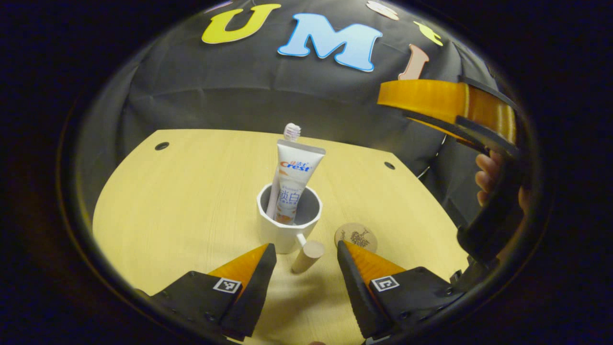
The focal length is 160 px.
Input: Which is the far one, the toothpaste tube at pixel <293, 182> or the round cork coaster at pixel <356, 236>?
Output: round cork coaster
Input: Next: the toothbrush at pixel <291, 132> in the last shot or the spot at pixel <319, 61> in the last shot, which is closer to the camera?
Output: toothbrush at pixel <291, 132> in the last shot
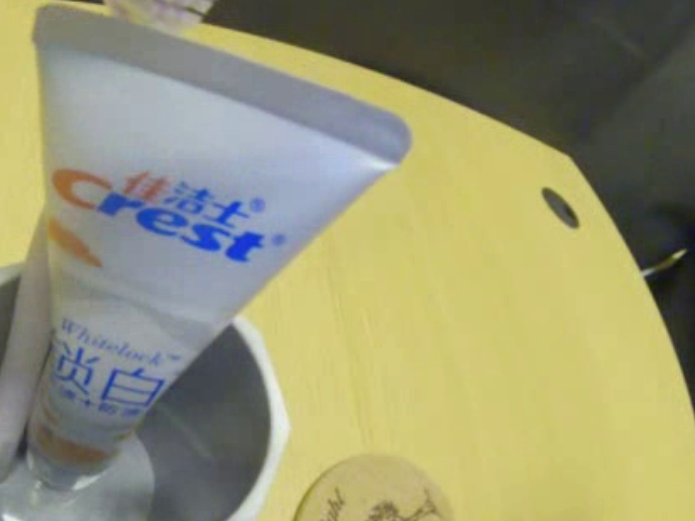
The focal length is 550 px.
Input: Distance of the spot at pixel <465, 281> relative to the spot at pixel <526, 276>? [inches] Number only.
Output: 3.7
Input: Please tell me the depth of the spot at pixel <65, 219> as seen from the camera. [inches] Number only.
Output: 3.0
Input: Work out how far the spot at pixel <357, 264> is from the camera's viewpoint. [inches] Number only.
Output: 13.8
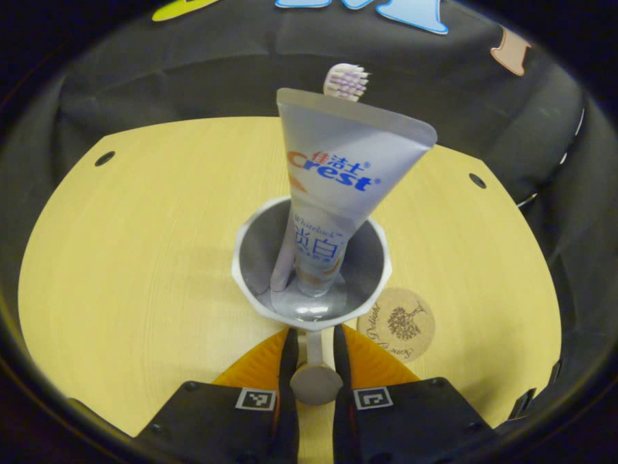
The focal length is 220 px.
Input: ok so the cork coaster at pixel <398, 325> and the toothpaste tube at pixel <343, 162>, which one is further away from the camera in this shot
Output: cork coaster
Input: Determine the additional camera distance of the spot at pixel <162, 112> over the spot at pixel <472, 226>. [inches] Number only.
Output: 3.3
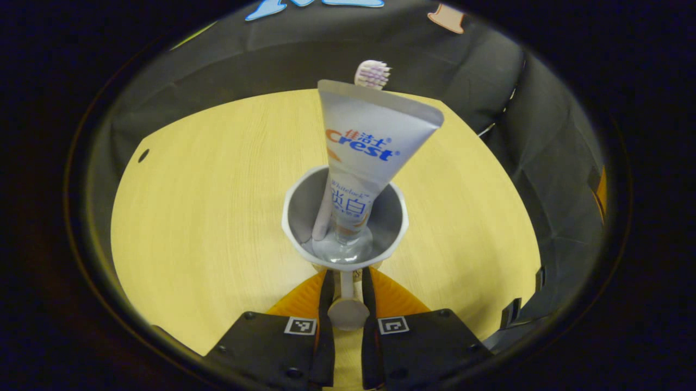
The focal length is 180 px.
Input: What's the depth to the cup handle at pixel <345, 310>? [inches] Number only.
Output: 3.5
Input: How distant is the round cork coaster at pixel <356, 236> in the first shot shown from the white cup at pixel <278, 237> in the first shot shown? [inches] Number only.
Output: 7.5
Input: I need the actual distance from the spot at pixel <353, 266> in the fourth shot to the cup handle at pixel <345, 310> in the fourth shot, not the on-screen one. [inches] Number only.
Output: 1.3
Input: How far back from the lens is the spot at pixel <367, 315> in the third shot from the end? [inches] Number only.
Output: 12.8
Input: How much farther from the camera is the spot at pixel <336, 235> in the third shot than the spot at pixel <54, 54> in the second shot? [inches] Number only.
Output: 1.5
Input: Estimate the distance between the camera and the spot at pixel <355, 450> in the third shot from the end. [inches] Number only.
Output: 10.3
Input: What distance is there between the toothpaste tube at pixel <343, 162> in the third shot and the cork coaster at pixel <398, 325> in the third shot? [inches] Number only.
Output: 9.1
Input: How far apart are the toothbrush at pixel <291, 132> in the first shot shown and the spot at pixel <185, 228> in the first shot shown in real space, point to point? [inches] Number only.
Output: 10.7
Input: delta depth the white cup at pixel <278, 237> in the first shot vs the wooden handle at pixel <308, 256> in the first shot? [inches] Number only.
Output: 1.8
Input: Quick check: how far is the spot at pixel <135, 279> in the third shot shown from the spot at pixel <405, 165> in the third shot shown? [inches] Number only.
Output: 11.7
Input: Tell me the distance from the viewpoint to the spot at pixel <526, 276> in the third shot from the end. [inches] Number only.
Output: 18.4
